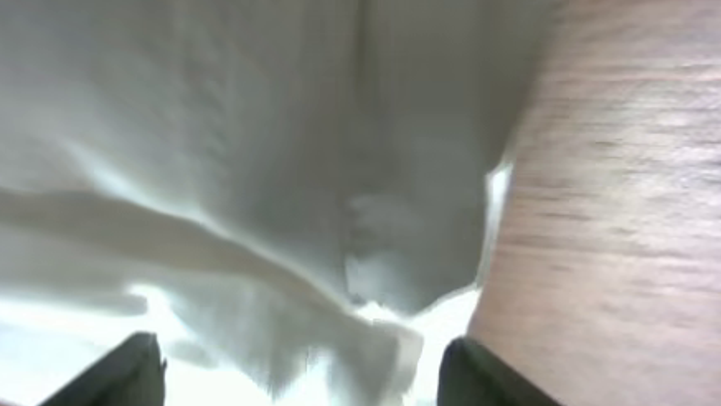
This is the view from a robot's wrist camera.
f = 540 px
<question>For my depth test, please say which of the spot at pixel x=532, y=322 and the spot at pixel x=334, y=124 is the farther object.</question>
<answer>The spot at pixel x=532, y=322.</answer>
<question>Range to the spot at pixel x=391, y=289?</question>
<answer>~106 millimeters.</answer>
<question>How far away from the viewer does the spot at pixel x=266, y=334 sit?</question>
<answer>~123 millimeters.</answer>
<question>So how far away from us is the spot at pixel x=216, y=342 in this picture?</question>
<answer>~129 millimeters.</answer>
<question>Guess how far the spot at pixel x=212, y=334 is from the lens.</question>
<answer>~128 millimeters.</answer>
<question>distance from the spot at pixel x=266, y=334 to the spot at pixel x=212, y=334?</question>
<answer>~15 millimeters.</answer>
